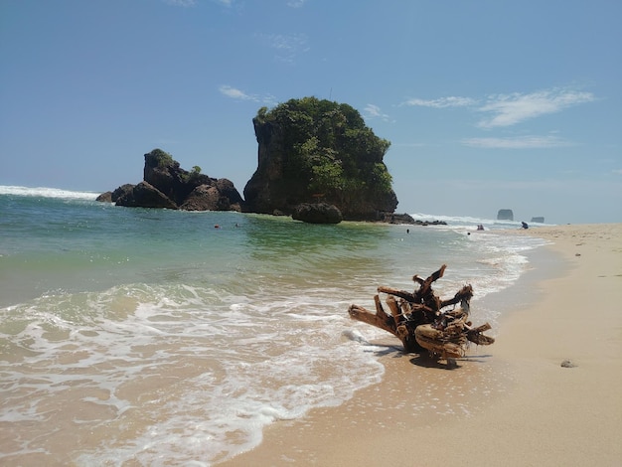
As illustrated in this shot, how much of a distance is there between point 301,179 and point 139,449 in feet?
201

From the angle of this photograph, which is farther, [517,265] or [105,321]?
[517,265]

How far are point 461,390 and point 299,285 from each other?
666 cm

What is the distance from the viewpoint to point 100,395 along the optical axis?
13.3 feet

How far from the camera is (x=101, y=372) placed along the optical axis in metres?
4.67

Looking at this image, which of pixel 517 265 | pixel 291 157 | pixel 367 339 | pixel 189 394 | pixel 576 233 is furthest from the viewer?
pixel 291 157

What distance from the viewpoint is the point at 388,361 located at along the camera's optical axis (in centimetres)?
529

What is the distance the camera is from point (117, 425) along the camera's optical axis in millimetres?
3463

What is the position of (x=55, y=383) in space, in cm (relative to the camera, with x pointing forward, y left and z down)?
(433, 267, 156)

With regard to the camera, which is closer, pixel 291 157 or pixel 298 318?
pixel 298 318

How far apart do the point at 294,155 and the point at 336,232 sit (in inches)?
1293

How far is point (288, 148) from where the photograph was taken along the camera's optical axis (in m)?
64.8

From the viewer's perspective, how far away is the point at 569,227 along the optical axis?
5147 centimetres

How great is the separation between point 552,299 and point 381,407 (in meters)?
7.14

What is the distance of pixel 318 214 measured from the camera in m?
45.5

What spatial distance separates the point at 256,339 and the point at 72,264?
769cm

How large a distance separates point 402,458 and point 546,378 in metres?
2.51

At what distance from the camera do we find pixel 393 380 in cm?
461

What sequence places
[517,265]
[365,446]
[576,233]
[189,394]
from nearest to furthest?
[365,446] < [189,394] < [517,265] < [576,233]

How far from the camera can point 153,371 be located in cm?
473

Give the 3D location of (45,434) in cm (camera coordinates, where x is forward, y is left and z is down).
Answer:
(331, 212, 161)

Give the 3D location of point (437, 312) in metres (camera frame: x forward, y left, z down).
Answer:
(5.77, -1.76, 1.10)
